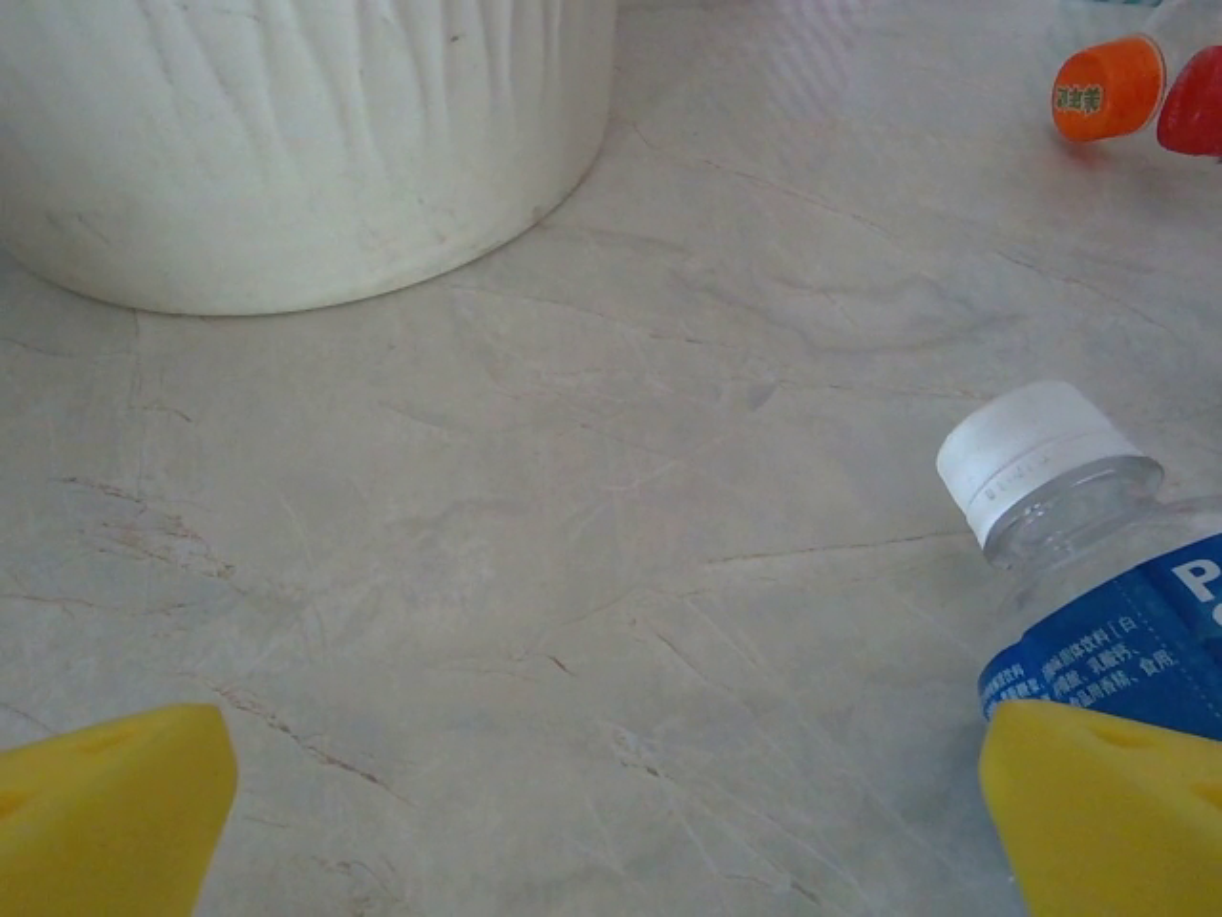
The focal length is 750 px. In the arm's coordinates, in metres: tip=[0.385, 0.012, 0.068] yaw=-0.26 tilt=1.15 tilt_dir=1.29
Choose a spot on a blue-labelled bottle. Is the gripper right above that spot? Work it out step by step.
Blue-labelled bottle: at (1079, 554)
Where the gripper would land: (596, 843)
Gap right in the image ~ 0.077 m
Gap up in the image ~ 0.032 m
Image right, in the arm's axes = (cos(yaw), sin(yaw)) = (cos(-0.26), sin(-0.26)) = (0.966, -0.257)
Image up, in the arm's axes = (-sin(yaw), cos(yaw)) = (0.257, 0.966)
Move = gap right * image right + gap up * image up = 0.077 * (0.966, -0.257) + 0.032 * (0.257, 0.966) = (0.083, 0.011) m
New position = tip + move = (0.385, 0.012) + (0.083, 0.011) = (0.468, 0.023) m
Distance to move = sqrt(0.083**2 + 0.011**2) = 0.084 m
Lined up (within 0.02 m)? 0.084 >= 0.02, so no
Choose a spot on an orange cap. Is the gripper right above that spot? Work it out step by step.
Orange cap: at (1104, 86)
Where the gripper would land: (596, 843)
Gap right in the image ~ 0.166 m
Gap up in the image ~ 0.216 m
Image right, in the arm's axes = (cos(yaw), sin(yaw)) = (cos(-0.26), sin(-0.26)) = (0.966, -0.257)
Image up, in the arm's axes = (-sin(yaw), cos(yaw)) = (0.257, 0.966)
Move = gap right * image right + gap up * image up = 0.166 * (0.966, -0.257) + 0.216 * (0.257, 0.966) = (0.216, 0.166) m
New position = tip + move = (0.385, 0.012) + (0.216, 0.166) = (0.601, 0.178) m
Distance to move = sqrt(0.216**2 + 0.166**2) = 0.272 m
Lined up (within 0.02 m)? 0.272 >= 0.02, so no
